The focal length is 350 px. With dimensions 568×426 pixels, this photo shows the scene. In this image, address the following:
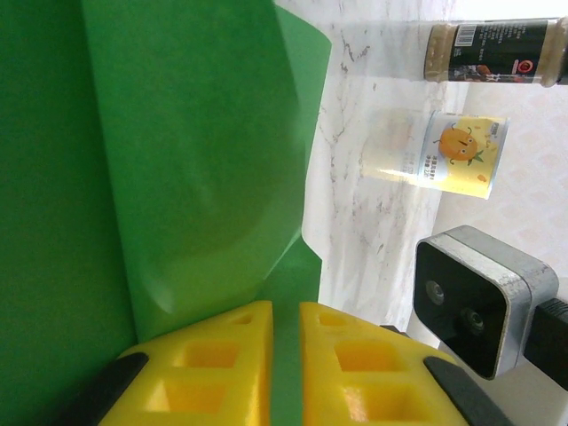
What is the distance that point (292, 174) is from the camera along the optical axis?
0.322ft

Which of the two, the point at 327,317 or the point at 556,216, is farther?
the point at 556,216

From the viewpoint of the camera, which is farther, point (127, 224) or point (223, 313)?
point (223, 313)

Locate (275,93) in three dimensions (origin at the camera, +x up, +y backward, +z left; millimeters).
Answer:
(28, -82, 2)

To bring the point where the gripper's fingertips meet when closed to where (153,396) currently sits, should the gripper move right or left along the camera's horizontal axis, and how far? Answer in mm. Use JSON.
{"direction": "left", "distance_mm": 21}

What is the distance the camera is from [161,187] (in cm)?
6.3

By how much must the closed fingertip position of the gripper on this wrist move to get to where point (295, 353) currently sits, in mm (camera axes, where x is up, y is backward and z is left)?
(-14, -11, -3)

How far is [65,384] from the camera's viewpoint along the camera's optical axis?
2.24 inches

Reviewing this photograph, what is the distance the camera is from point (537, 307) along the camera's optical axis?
10.6cm

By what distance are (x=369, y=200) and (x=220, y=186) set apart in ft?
0.440

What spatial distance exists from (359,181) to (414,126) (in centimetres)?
11.6

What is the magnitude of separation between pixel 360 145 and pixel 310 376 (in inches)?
4.69

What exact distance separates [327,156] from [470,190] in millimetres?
239

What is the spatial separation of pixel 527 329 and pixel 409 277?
37.0 centimetres

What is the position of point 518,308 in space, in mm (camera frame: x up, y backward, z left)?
(-30, -107, -74)

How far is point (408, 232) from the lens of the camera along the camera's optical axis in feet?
1.177

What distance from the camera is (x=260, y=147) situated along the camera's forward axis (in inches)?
3.28

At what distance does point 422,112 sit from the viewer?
27.6 cm

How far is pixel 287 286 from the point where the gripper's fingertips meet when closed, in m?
0.011

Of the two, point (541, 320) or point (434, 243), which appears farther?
point (434, 243)

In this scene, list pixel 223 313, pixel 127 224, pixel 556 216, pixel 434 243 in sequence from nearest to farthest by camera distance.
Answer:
pixel 127 224, pixel 223 313, pixel 434 243, pixel 556 216

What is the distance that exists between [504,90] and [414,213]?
0.426 meters

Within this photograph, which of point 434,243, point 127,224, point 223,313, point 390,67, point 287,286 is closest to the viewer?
point 127,224

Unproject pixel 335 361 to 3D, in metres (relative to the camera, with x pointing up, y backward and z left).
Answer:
(-0.027, -0.062, -0.009)

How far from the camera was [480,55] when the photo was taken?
220 millimetres

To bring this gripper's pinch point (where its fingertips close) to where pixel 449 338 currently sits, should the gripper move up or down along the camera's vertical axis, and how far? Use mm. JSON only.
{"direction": "down", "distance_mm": 22}

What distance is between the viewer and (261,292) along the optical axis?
97mm
